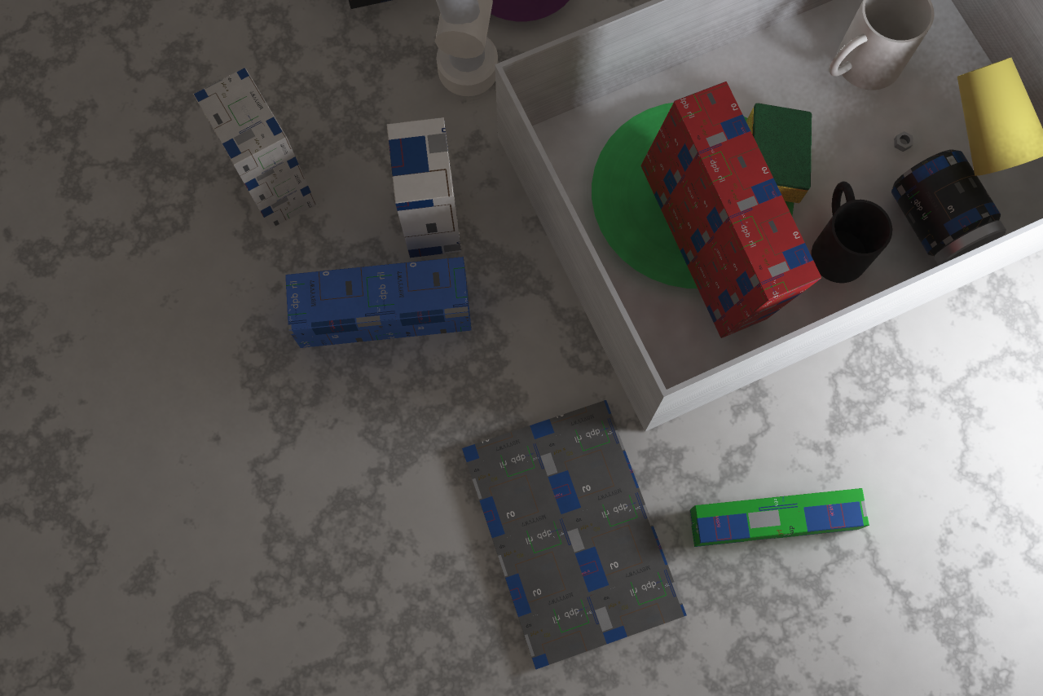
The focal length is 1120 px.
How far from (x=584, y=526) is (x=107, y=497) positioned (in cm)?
52.7

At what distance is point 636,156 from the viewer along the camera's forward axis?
52.63 inches

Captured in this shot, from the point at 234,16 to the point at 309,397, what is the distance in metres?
0.50

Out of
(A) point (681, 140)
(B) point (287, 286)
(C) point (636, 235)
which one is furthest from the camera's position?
(C) point (636, 235)

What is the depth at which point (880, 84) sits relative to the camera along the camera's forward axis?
1.36 m

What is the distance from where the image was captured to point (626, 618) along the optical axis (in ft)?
3.91

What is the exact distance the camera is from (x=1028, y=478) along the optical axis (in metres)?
1.24

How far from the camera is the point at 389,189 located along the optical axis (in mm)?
1337

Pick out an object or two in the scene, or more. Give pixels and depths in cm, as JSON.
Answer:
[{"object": "cup", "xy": [999, 118], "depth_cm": 120.1}, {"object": "box", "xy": [378, 302], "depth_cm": 122.3}]

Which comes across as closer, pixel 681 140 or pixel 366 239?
pixel 681 140

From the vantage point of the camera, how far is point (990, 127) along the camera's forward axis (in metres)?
1.21

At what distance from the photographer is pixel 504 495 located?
48.31 inches

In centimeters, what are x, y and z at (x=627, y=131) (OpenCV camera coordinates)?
(12.7, -25.9, 133.8)

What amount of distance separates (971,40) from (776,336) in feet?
1.53

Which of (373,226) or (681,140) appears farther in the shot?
(373,226)

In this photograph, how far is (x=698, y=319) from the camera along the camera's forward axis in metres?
1.29

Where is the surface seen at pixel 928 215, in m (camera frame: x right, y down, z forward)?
(0.456, -0.148, 1.253)

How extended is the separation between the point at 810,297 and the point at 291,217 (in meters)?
0.61
